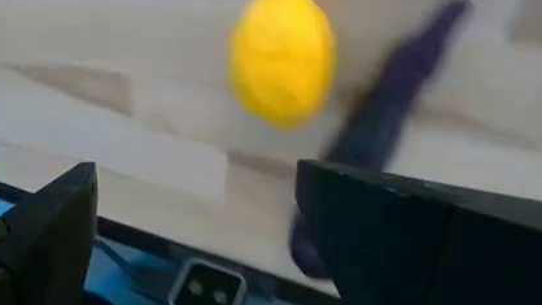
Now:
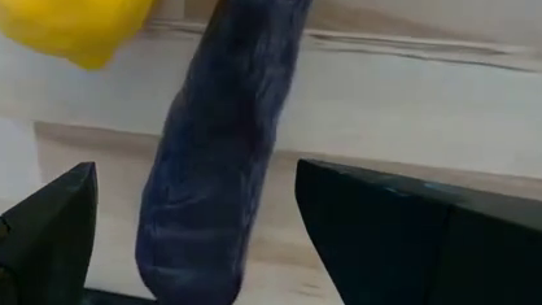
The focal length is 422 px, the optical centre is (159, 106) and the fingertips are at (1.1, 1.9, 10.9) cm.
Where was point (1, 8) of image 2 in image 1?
[252, 98]
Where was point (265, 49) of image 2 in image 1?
[382, 131]
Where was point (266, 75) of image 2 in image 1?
[382, 144]
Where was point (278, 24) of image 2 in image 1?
[388, 118]
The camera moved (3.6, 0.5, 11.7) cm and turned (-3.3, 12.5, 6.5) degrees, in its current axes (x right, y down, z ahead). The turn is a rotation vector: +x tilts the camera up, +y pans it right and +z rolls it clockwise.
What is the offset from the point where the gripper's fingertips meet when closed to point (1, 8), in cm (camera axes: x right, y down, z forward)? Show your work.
Match in image 1: (252, 98)
Lens distortion: small
With the camera's turn undone = (252, 98) rotated by (3.3, -12.5, -6.5) degrees = (156, 69)
Parallax in x = 156 - 1 = 155 px
Pixels from centre = 156 - 159 = -3 px
Depth = (focal length * move right - pixels from centre * move ahead) / parallax = (422 * 3.6 - (-3) * 11.7) / 155 = (1519.2 - (-35.1)) / 155 = 1554.3 / 155 = 10.0 cm
Right of the camera = (x - centre x) * depth / focal length = (1 - 159) * 10.0 / 422 = -3.7 cm
Down from the camera = (y - centre y) * depth / focal length = (8 - 106) * 10.0 / 422 = -2.3 cm
From the fingertips = (right, down, depth) - fingertips = (-3.7, -2.3, 10.0) - (1.1, 1.9, 10.9) = (-4.8, -4.2, -0.9) cm
Between the fingers? no
